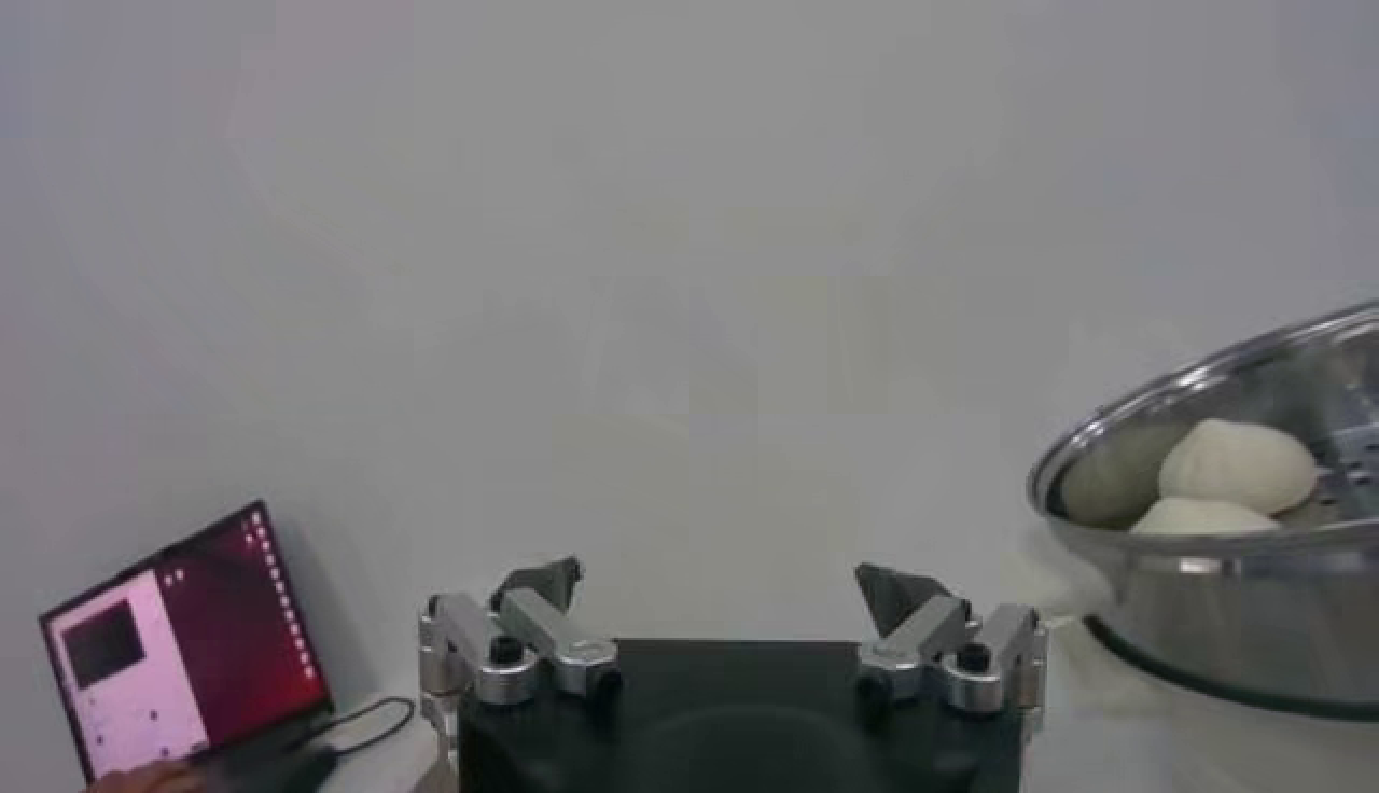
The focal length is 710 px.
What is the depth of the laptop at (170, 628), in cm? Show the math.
Physical span ≈ 22.8 cm
Edges: (146, 558), (212, 747)
Apparent span = √((212 - 146)² + (747 - 558)²) = 200 px
Distance = focal length × physical span / apparent span = 710 × 22.8 / 200 = 80.9 cm
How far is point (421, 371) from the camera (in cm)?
77.3
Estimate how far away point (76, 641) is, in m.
0.84
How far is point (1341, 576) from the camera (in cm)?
24.0
